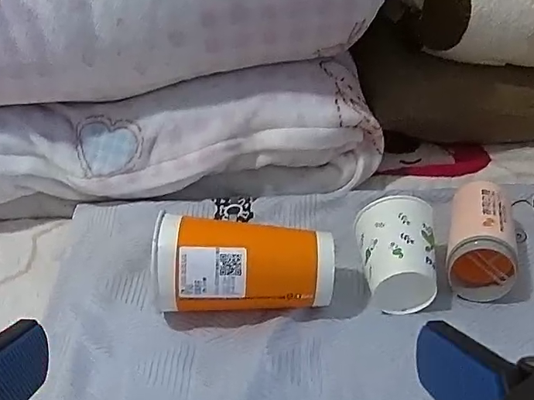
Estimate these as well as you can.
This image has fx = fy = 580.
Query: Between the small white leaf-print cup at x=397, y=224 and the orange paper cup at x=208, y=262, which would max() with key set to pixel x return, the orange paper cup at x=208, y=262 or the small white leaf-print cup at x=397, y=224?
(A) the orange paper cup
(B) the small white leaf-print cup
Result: (B) the small white leaf-print cup
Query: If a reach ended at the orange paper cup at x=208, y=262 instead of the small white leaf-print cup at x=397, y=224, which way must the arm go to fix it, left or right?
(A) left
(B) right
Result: (B) right
